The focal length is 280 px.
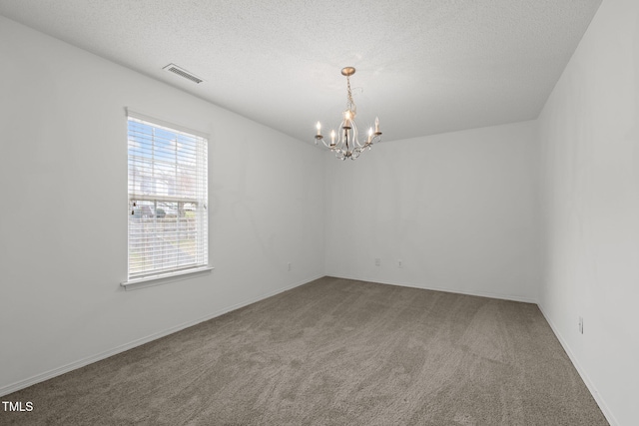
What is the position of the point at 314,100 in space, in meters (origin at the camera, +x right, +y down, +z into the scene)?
(-0.06, -1.32, 3.31)

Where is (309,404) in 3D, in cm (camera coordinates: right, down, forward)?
(-7, 126, 187)

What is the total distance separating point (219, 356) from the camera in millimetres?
2500

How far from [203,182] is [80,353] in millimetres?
1939

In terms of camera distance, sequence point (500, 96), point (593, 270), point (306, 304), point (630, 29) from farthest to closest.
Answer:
point (306, 304) → point (500, 96) → point (593, 270) → point (630, 29)

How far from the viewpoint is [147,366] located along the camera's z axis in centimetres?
233

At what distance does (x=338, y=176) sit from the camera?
222 inches

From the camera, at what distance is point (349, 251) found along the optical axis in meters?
5.55

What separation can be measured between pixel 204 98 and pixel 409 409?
3555 mm

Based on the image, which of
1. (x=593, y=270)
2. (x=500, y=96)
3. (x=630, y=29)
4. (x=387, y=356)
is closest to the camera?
(x=630, y=29)

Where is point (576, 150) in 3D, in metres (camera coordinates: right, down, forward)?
(2.13, -0.52, 2.35)

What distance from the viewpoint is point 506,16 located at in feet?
6.32

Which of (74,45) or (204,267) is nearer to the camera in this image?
(74,45)

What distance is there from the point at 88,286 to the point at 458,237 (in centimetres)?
474

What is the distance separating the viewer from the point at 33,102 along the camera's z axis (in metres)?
2.09

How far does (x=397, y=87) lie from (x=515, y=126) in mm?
2363

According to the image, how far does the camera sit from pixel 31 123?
208 centimetres

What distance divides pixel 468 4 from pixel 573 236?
2.08 meters

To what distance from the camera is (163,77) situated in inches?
111

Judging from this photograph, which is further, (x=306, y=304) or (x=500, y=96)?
(x=306, y=304)

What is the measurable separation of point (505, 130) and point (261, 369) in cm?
452

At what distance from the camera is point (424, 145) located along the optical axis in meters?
4.83

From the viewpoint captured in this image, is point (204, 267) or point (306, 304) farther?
point (306, 304)
